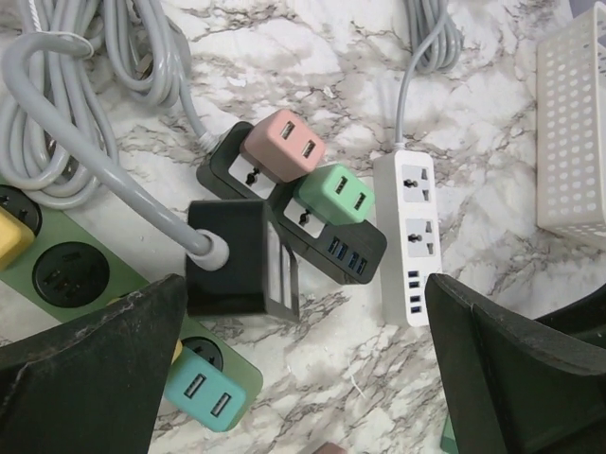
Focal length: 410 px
(1) Reading the image from its top edge downward, does the black cube socket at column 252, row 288 come after the pink plug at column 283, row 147?
[a] yes [b] no
Solution: a
(2) Towing the black cube socket and the pink plug away from the lens together, is the black cube socket the trailing one?
[a] yes [b] no
Solution: a
